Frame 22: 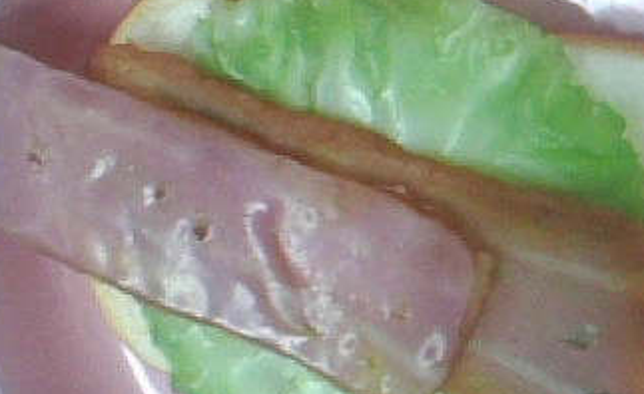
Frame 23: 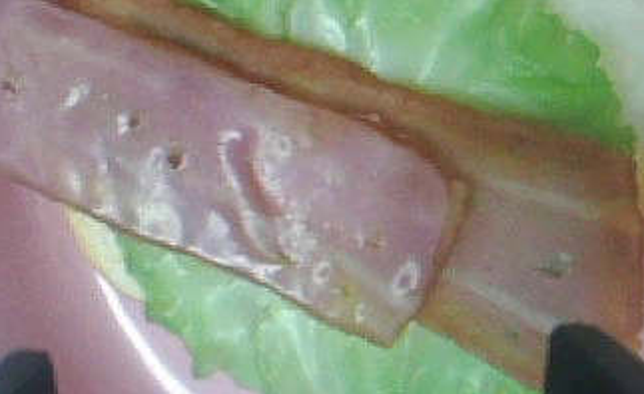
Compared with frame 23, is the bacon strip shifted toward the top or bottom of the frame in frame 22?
Bottom.
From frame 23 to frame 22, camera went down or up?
Up.
